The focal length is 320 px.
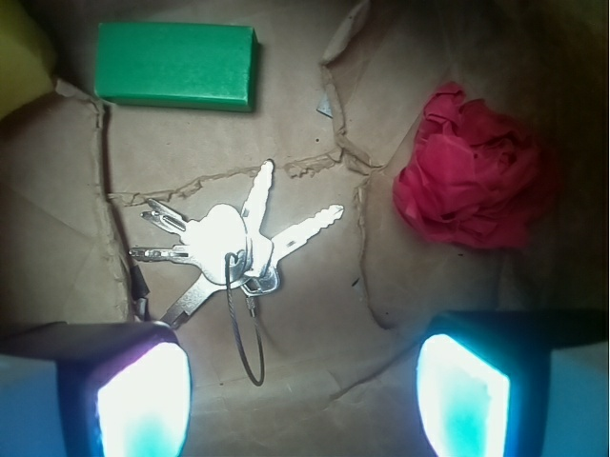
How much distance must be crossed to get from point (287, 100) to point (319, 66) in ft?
0.062

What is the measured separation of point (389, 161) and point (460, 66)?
0.046 metres

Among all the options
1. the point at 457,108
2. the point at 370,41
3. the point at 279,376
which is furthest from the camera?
the point at 279,376

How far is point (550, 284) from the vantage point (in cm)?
11.0

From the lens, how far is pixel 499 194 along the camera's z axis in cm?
9.0

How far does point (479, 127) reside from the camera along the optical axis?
0.331 ft

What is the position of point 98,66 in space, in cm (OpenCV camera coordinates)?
(-7.3, -6.4, 11.3)

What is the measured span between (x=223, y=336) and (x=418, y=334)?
87 millimetres

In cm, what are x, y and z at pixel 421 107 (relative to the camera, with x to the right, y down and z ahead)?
(5.3, -5.1, 12.5)

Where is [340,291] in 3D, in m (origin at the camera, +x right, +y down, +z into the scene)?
(0.022, 0.025, 0.137)

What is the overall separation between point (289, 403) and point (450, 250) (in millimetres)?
99

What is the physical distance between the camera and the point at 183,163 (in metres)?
0.132

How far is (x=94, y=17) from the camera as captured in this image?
121mm

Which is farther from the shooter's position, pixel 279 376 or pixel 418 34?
pixel 279 376

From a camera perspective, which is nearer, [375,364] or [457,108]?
[457,108]

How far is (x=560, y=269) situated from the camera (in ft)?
0.346

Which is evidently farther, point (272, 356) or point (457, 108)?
point (272, 356)

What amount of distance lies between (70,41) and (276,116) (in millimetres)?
95

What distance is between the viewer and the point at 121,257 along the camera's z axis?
0.131 m

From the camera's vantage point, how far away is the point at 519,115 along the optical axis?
0.358ft

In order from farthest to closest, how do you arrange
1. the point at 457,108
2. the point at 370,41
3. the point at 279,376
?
the point at 279,376 → the point at 370,41 → the point at 457,108

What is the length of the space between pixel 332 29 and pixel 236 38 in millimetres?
40

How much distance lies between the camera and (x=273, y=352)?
140 mm
